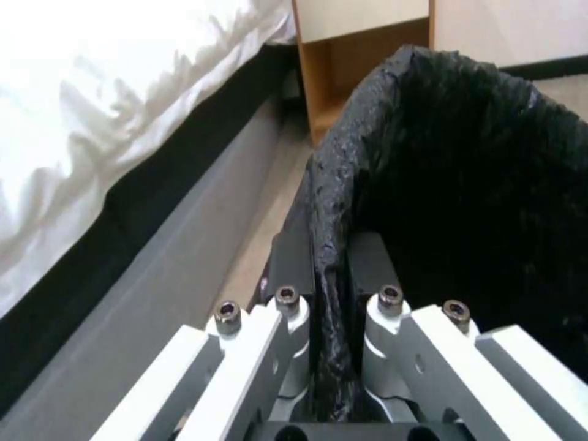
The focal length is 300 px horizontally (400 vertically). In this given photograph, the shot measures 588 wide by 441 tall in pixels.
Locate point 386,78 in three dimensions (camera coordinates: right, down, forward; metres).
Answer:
(0.043, -0.052, 0.143)

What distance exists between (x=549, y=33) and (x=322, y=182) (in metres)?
1.267

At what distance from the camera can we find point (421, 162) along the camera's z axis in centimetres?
17.3

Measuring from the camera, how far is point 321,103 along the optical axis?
3.686ft

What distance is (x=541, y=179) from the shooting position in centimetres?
17.1

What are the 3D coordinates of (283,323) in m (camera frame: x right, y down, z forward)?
(-0.004, 0.022, 0.088)

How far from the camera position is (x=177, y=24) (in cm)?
52.5

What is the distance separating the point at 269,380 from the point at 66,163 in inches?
15.74

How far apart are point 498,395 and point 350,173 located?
7.5cm

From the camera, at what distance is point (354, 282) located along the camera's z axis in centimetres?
10.1

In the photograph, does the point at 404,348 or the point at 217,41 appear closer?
the point at 404,348

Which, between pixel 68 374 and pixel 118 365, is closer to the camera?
pixel 68 374

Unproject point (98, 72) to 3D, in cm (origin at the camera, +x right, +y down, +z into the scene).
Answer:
(-26.5, -15.1, 39.8)

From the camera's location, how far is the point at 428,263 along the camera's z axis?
0.207 m

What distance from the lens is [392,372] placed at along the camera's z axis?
0.093 m

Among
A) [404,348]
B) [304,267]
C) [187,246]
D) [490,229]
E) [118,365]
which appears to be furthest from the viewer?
[187,246]

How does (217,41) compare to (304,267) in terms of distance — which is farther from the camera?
(217,41)

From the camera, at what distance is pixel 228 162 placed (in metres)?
0.754

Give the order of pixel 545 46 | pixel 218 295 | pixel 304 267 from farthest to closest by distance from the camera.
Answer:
pixel 545 46 > pixel 218 295 > pixel 304 267

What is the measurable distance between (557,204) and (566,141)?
1.08 inches

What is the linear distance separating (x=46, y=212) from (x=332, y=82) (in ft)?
3.561

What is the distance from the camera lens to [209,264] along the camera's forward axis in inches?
26.35

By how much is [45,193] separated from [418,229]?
1.319 feet
